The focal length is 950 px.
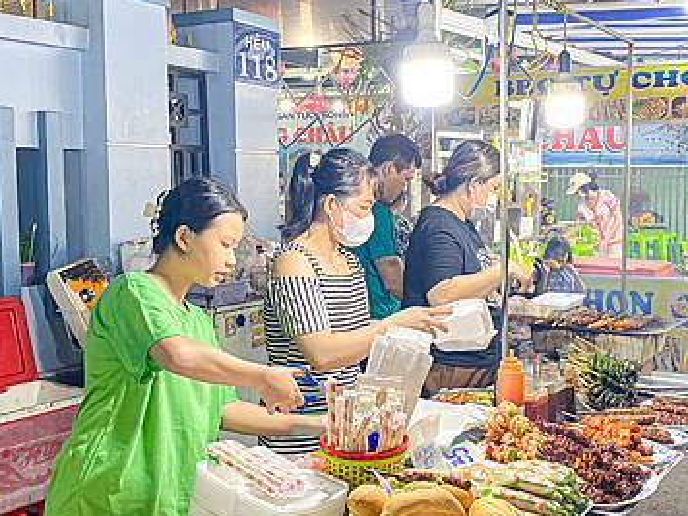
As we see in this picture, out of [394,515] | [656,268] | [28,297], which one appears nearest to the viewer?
[394,515]

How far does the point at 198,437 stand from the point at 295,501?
0.60 m

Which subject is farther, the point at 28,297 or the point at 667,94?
the point at 667,94

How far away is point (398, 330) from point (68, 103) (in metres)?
3.37

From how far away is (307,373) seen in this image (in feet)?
10.7

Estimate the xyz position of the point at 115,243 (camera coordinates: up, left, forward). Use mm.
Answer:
(86, 1357, 5813)

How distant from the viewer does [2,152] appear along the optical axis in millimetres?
5225

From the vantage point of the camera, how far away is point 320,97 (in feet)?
45.4

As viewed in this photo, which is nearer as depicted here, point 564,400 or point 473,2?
point 564,400

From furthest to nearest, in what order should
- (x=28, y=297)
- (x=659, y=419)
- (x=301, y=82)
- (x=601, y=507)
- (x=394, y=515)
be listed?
1. (x=301, y=82)
2. (x=28, y=297)
3. (x=659, y=419)
4. (x=601, y=507)
5. (x=394, y=515)

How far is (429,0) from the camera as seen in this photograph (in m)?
5.41

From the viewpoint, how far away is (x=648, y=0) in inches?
383

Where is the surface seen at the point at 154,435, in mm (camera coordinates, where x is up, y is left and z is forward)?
(-489, 520, 2671)

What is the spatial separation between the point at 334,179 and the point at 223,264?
765 millimetres

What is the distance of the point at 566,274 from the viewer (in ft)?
23.9

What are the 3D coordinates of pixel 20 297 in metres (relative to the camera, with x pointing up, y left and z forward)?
(-0.22, 1.74, 5.30)

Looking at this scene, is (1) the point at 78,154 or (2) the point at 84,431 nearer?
(2) the point at 84,431

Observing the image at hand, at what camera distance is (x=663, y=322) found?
5.72m

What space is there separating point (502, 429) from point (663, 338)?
522 cm

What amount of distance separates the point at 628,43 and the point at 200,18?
3.03 metres

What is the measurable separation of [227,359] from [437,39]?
8.99 feet

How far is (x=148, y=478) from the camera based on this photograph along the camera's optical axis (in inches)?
104

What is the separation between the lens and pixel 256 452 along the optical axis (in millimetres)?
2429
